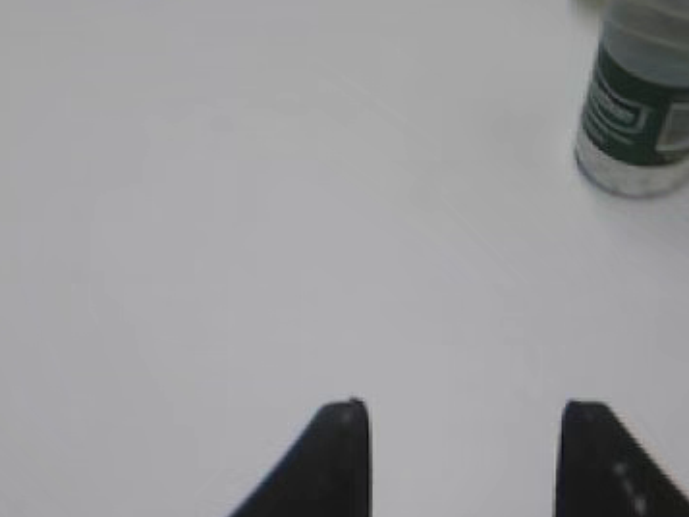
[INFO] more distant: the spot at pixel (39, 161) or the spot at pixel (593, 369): spot at pixel (39, 161)
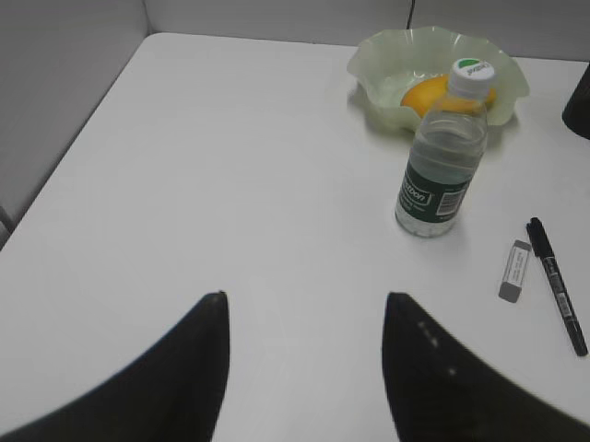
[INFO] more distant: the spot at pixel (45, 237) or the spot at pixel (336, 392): spot at pixel (45, 237)
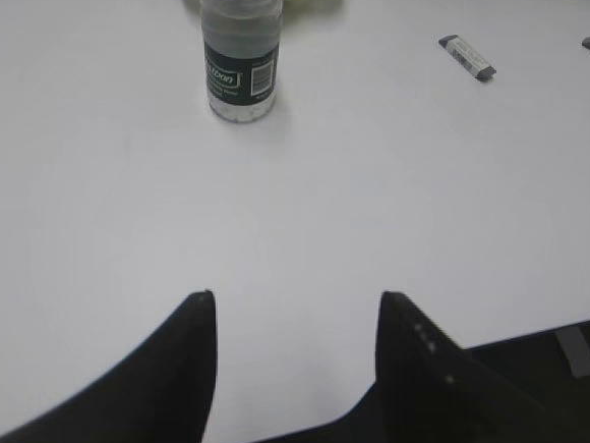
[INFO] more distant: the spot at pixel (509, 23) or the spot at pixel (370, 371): spot at pixel (509, 23)
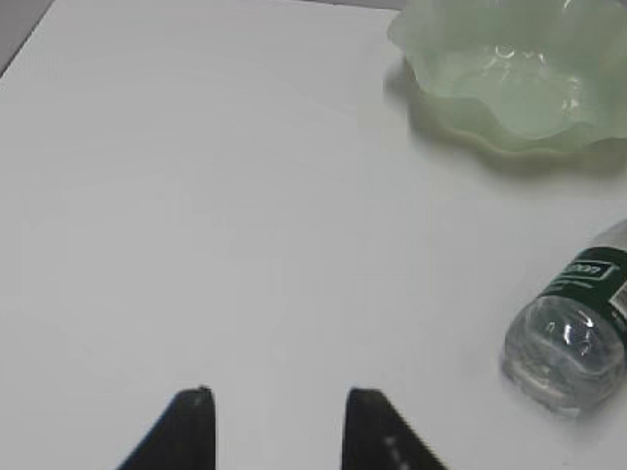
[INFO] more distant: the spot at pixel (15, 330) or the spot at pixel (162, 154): spot at pixel (162, 154)
